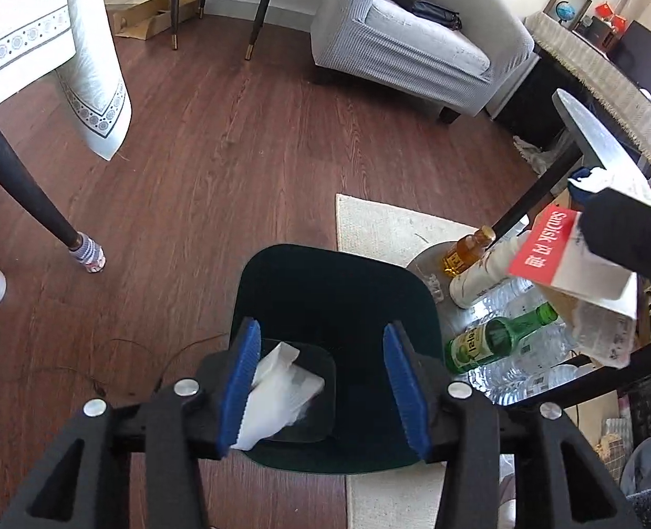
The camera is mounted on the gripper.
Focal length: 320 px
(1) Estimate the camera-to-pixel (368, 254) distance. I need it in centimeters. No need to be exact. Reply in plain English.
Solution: It's 72 cm away.
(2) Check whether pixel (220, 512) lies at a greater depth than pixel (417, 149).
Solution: nope
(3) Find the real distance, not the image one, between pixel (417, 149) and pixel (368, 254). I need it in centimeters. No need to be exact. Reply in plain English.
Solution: 50 cm
